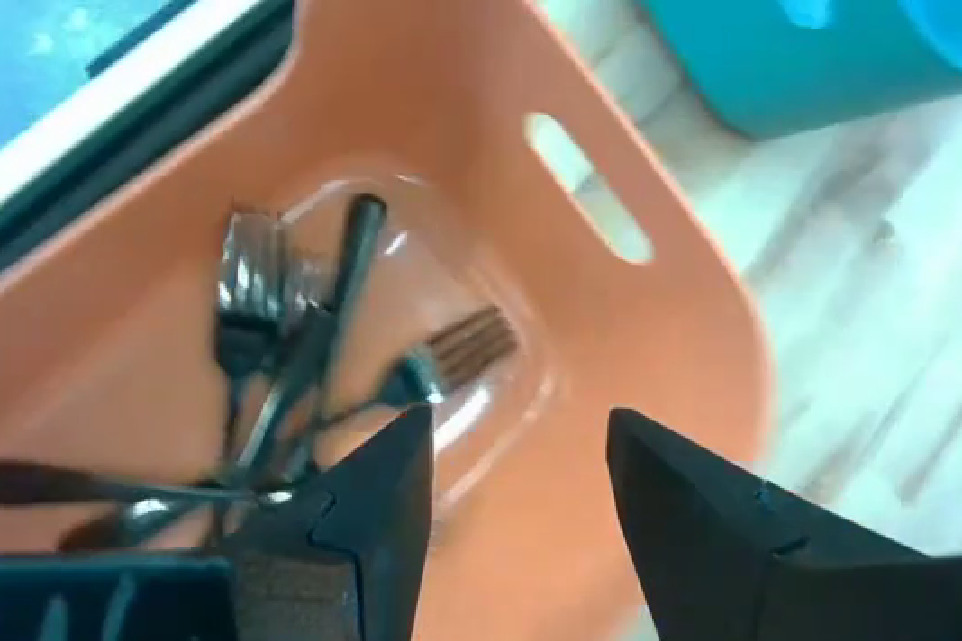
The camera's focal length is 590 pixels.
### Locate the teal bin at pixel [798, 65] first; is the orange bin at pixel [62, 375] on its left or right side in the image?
left

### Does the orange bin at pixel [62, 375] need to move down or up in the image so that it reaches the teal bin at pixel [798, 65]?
up

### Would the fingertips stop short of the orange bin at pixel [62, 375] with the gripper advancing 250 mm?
no

